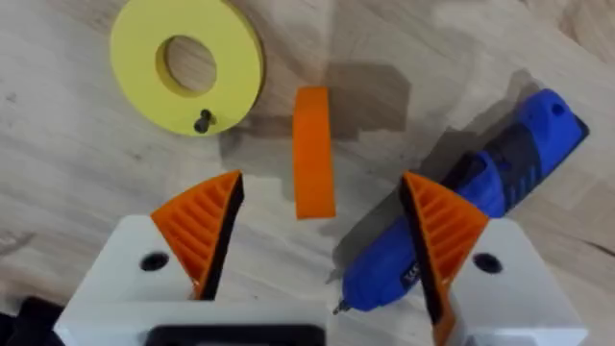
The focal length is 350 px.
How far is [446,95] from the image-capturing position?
0.236m

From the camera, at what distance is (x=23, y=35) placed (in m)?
0.219

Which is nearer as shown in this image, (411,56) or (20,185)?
(411,56)

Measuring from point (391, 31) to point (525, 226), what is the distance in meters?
0.196

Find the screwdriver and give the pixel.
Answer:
(480, 206)

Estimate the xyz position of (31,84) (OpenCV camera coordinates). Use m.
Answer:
(-0.187, -0.056, 0.234)

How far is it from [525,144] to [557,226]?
0.389 feet

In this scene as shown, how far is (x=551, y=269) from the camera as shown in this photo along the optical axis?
31.1 centimetres

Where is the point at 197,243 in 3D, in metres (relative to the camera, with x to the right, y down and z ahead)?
(-0.050, 0.033, 0.154)

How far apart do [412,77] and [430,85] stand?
0.013 metres

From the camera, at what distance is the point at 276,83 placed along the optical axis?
0.764 feet

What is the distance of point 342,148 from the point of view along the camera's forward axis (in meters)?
0.256

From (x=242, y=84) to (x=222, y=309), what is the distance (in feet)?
0.474

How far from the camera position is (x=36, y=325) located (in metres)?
0.326

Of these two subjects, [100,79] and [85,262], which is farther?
[85,262]

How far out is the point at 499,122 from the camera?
0.245 m

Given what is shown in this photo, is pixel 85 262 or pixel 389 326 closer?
pixel 85 262

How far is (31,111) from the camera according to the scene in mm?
243
